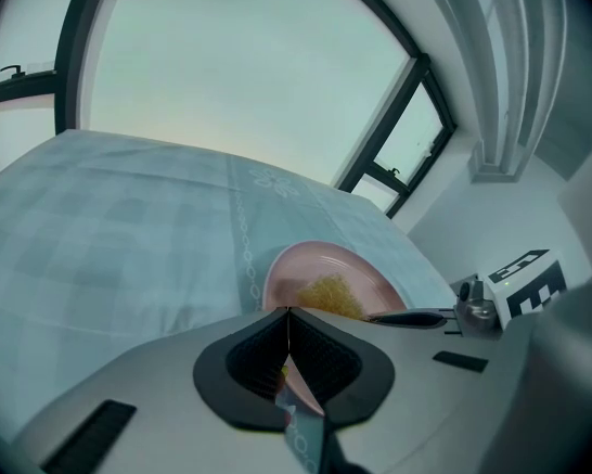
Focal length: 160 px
Operator: What's the depth of the surface at (319, 255) in this frame? Give it in centimetres.
Robot: 27.1 centimeters.
Operator: Compute the norm of the vector from the surface at (184, 308) to the surface at (417, 222). Give it in centimetres.
Robot: 183.3 centimeters.
Operator: Depth to the surface at (318, 200), please. Give it in centimetres.
Robot: 49.3 centimeters.
Operator: Not the pixel distance, the real one: how far is the surface at (279, 181) from the surface at (435, 246)? Give it in centimetres.
Robot: 160.0 centimeters.
Operator: camera to the surface at (279, 181) distance pls
Give it in centimetres.
Robot: 46.1 centimeters.
Operator: Of the two, the surface at (184, 308) and the surface at (402, 199), which one is farther back?
Robot: The surface at (402, 199).
Operator: Please give distance of the surface at (318, 200) from the surface at (319, 255). Give it in centimetres.
Robot: 26.7 centimeters.
